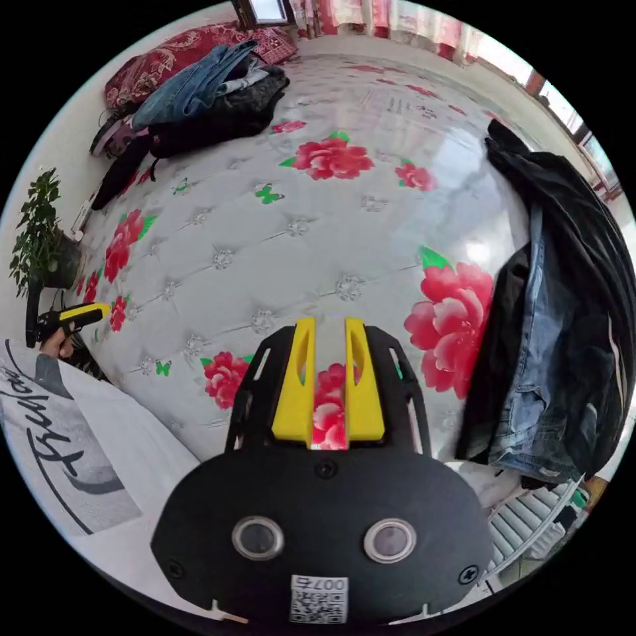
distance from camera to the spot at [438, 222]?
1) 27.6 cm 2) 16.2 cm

1

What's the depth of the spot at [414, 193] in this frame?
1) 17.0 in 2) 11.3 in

2

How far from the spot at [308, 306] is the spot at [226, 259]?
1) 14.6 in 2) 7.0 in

2

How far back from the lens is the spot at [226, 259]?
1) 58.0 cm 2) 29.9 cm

2

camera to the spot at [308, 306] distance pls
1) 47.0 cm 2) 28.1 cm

2

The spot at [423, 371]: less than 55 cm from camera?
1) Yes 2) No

1

